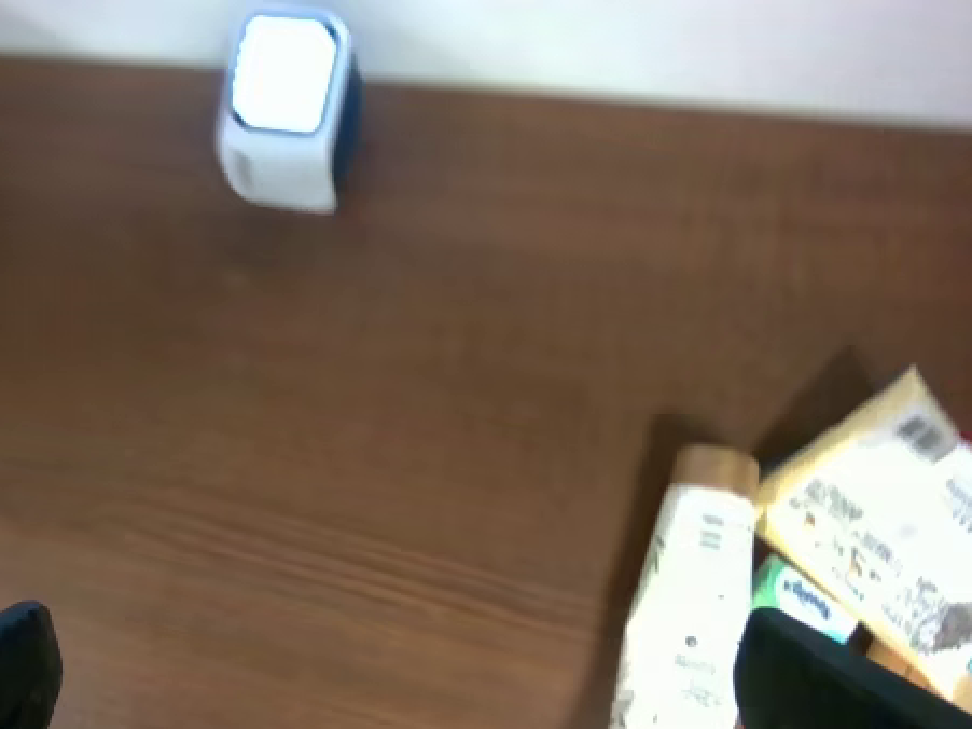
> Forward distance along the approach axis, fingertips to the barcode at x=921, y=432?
27.1 centimetres
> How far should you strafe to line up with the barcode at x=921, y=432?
right 29.2 centimetres
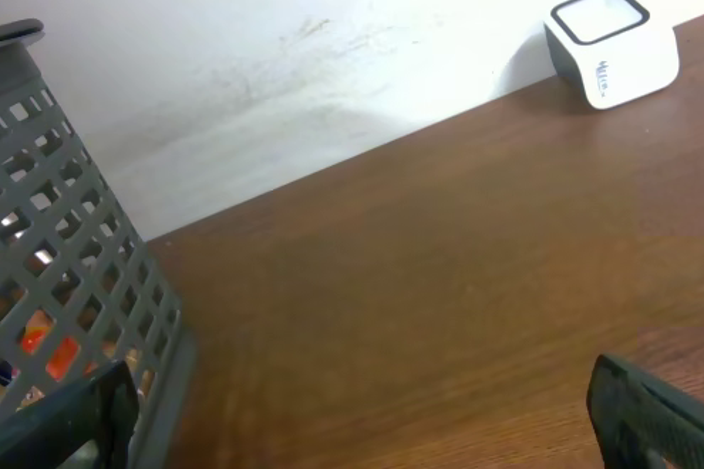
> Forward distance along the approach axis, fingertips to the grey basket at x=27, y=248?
17.7 centimetres
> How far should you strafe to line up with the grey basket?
left 21.1 centimetres
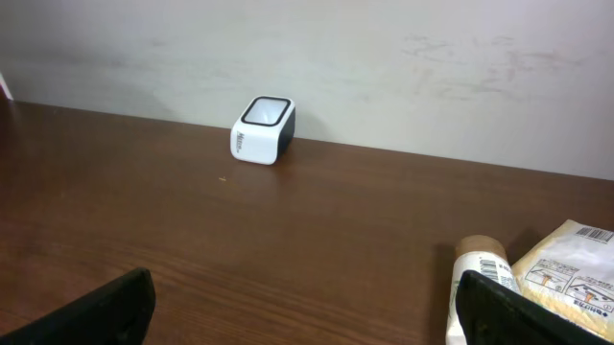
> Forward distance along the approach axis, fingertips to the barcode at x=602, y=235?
17.9 centimetres
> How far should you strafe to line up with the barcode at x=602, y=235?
right 28.9 centimetres
